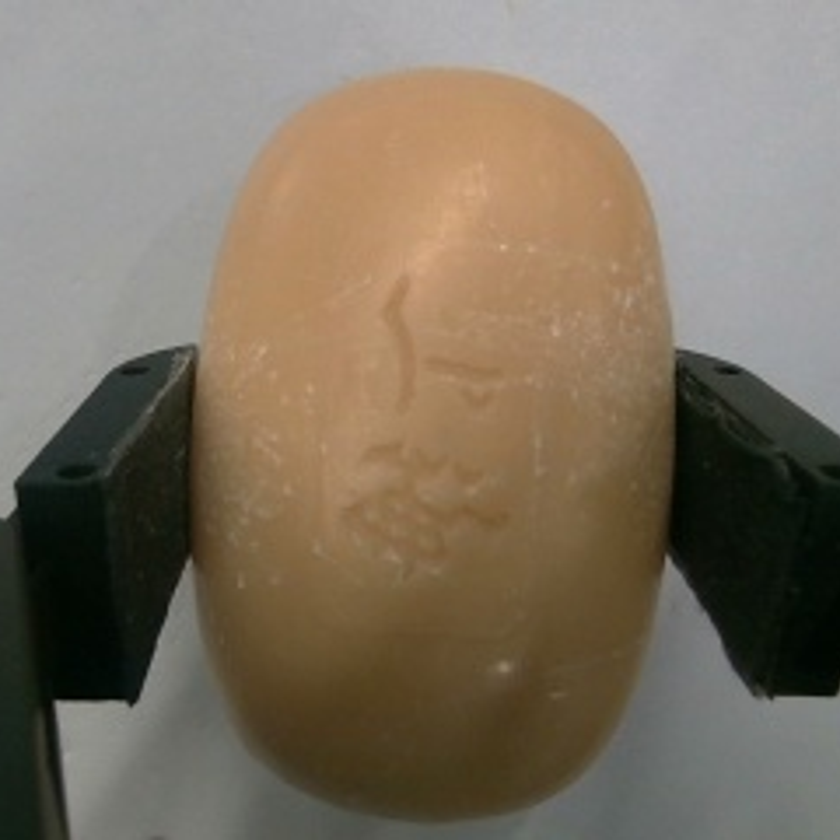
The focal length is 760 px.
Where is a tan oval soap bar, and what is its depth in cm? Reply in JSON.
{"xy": [432, 390], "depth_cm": 7.8}
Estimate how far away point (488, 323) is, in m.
0.08
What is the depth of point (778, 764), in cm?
12.0
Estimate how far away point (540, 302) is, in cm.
8.1
